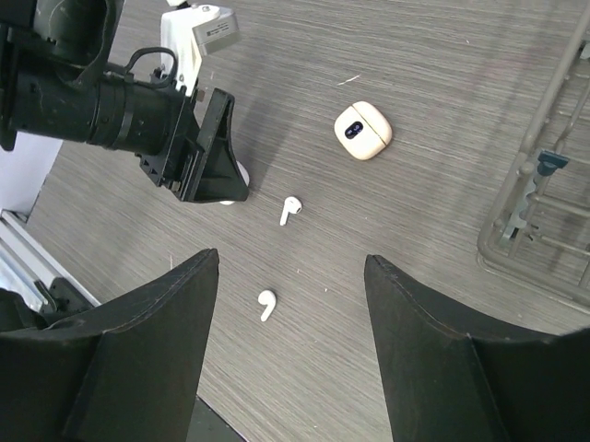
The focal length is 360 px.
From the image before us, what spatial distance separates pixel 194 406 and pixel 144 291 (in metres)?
0.34

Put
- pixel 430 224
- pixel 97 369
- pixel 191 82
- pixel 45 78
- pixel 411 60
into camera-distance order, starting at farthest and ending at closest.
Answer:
pixel 411 60 > pixel 430 224 > pixel 191 82 > pixel 45 78 > pixel 97 369

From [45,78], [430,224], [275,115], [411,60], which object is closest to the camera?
[45,78]

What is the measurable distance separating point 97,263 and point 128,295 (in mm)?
457

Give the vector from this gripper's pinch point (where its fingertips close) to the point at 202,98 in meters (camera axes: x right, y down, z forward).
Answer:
(-0.074, -0.117, 0.143)

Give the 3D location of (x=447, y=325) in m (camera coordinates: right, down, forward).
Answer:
(0.032, 0.022, 0.077)

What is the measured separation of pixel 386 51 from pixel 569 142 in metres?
0.18

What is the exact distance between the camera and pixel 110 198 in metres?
0.50

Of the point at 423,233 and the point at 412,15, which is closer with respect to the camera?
the point at 423,233

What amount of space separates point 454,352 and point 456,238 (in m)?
0.26

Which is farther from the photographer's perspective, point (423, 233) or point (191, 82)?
point (423, 233)

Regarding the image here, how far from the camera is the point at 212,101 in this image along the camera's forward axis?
11.67 inches

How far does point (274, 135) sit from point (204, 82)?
0.14m

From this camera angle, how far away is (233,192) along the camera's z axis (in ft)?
1.20

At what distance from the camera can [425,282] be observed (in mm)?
308

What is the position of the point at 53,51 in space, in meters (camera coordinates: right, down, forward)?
(-0.151, -0.105, 0.222)

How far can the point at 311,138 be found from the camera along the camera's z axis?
1.243ft

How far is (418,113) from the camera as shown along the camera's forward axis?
0.33 m

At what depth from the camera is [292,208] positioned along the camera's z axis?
36.3 centimetres

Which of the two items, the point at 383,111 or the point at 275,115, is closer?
the point at 383,111

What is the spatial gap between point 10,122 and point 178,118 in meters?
0.11

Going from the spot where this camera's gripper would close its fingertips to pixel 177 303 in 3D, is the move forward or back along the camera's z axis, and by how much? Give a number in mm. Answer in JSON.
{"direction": "back", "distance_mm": 48}

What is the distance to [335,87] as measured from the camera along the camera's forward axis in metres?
0.38

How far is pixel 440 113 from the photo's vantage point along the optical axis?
32.5 centimetres

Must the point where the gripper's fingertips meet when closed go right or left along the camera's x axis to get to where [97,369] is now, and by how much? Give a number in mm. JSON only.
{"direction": "left", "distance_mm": 31}

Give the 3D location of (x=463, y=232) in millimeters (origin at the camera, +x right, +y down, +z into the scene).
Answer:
(140, 10, 301)

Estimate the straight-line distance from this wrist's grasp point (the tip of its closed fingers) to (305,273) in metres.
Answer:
0.21
